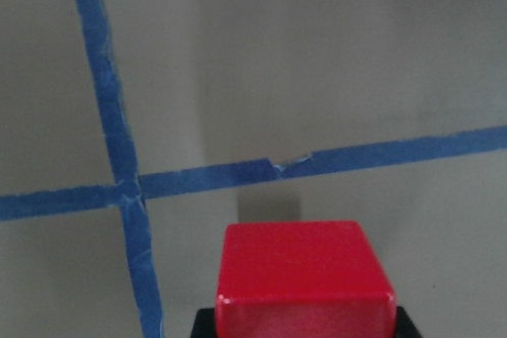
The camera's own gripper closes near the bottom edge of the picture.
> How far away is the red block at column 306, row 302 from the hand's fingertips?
3.9 centimetres
